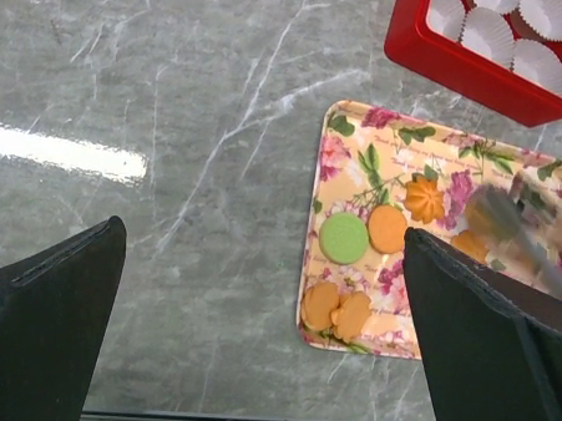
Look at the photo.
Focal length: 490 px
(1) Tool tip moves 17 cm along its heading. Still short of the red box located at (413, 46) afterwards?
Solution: Yes.
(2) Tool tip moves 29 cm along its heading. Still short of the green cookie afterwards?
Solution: No.
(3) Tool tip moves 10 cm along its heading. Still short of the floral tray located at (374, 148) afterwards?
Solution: Yes.
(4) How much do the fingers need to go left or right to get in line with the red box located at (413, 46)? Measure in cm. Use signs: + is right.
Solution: 12.0
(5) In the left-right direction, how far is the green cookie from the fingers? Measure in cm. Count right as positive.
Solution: 5.6
